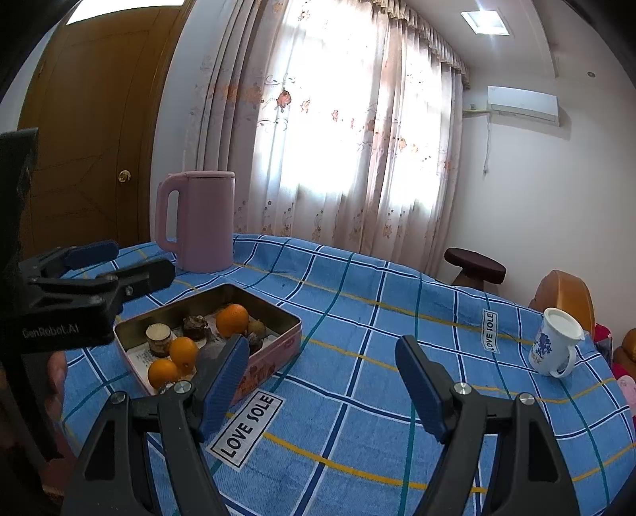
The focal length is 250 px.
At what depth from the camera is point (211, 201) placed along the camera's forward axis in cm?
44.6

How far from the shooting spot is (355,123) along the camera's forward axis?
49.95 inches

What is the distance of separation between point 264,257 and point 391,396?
1.344 ft

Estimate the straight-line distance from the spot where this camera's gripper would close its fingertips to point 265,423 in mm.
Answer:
135

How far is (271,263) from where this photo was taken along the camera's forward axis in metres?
0.54

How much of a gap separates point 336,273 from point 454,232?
2.32m

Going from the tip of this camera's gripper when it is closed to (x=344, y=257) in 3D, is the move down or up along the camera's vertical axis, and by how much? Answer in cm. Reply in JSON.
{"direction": "up", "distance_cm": 7.1}

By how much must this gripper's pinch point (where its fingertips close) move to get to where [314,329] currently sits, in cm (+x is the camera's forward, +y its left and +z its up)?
(22.9, 1.0, -4.7)

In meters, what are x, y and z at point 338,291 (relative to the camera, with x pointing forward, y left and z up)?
(0.470, -0.035, -0.036)

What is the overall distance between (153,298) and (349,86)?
1.46 m

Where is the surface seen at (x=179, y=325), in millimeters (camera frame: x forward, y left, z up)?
(296, 199, -74)

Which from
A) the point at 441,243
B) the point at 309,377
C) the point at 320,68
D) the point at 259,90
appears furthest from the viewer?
the point at 441,243

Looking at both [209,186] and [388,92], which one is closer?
[209,186]

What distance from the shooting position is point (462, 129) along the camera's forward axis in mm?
1976

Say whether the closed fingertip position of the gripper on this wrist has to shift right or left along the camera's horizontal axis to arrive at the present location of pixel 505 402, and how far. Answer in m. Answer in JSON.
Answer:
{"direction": "right", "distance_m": 0.069}

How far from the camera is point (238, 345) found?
4.06 inches

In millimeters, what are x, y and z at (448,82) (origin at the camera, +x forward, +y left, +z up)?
(1562, -1239, 1841)

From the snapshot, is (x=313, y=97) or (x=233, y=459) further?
(x=313, y=97)

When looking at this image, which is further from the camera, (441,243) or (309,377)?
(441,243)

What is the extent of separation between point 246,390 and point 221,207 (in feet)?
1.23

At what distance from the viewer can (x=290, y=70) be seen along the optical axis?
909mm

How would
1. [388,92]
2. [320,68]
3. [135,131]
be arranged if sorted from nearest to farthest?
[135,131] < [320,68] < [388,92]

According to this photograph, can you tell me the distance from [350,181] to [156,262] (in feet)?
4.78

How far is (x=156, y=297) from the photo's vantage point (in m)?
0.35

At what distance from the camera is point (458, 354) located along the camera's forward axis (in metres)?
0.33

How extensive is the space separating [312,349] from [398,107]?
67.86 inches

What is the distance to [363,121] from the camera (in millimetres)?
1268
